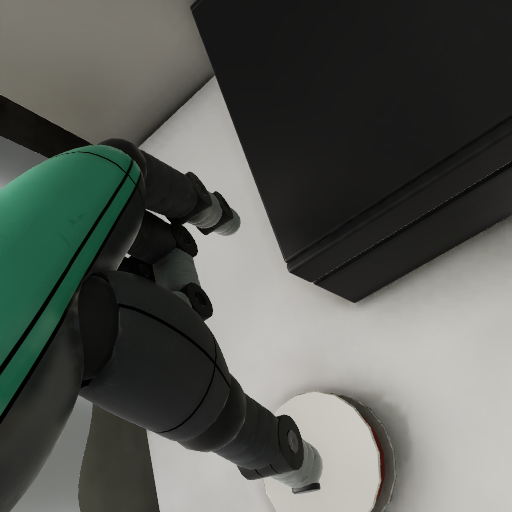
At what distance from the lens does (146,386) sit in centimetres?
10.0

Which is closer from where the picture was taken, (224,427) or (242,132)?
(224,427)

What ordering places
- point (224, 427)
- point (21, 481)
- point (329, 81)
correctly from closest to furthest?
1. point (21, 481)
2. point (224, 427)
3. point (329, 81)

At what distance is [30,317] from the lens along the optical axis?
0.265ft

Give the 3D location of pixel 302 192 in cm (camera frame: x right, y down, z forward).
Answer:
(2.3, -3.2, 23.8)

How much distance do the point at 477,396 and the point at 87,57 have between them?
0.375m

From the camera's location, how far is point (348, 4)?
0.841 ft

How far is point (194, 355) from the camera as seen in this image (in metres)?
0.107

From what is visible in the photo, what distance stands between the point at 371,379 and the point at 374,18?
0.192 metres

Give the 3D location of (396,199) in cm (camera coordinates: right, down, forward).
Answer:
(6.1, -2.5, 20.6)

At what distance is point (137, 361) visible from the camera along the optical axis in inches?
3.82

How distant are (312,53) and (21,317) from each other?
0.231m

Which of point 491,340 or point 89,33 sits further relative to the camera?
point 89,33

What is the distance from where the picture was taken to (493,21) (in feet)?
0.665

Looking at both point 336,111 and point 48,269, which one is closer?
point 48,269

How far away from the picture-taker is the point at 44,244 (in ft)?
0.302

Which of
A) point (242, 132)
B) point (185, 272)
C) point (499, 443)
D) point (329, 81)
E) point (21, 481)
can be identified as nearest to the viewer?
point (21, 481)

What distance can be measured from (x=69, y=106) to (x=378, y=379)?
34.8 centimetres

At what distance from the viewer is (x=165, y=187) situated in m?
0.154

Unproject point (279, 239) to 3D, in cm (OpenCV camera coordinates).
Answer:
(1.2, -0.8, 23.9)

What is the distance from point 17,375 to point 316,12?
0.260 m

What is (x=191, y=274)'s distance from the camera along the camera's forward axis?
17.5 cm

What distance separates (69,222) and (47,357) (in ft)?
0.102
